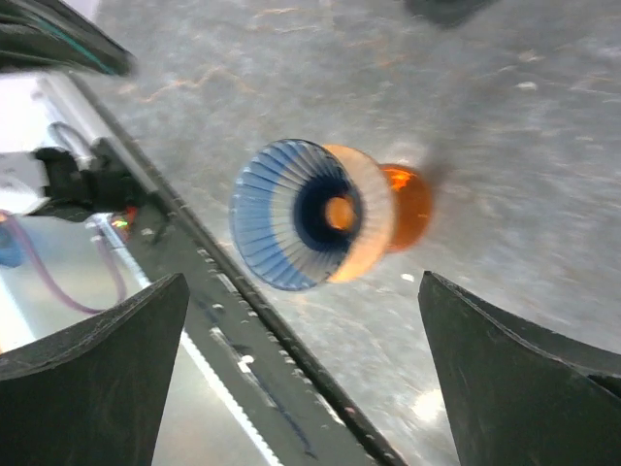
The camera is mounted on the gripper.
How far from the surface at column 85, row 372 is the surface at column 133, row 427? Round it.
About 3 centimeters
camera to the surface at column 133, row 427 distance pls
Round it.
About 10 centimeters
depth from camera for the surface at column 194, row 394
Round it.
About 59 centimeters
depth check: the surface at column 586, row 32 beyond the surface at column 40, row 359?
Yes
